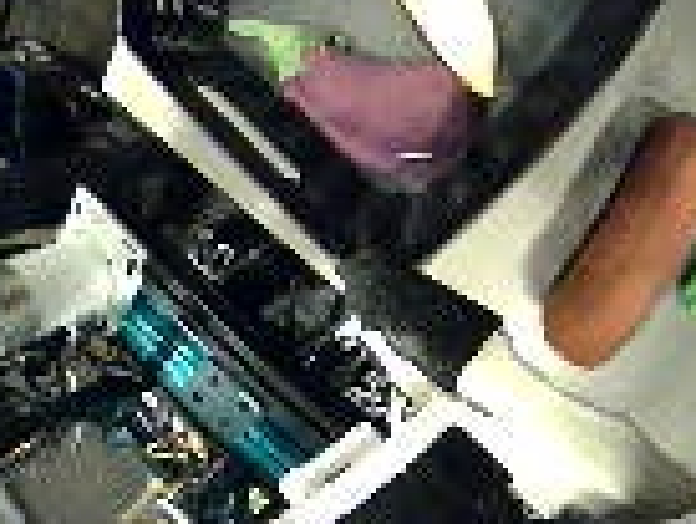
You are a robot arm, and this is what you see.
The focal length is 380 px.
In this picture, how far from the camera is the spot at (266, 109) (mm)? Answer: 313 millimetres
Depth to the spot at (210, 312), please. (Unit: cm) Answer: 41.6 centimetres
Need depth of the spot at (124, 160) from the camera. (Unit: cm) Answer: 68.3 centimetres
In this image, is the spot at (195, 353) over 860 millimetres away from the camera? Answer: no
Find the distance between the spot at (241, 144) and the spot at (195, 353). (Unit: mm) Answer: 286 millimetres
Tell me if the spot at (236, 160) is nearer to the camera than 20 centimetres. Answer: no
